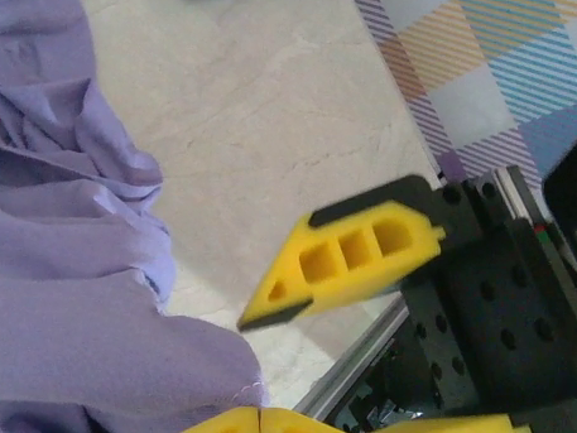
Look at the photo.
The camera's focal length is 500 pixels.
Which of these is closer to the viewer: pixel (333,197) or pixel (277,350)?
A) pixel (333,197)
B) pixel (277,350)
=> B
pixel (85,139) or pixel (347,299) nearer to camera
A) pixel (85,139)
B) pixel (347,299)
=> B
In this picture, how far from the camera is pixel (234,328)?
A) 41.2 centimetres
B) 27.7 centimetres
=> A
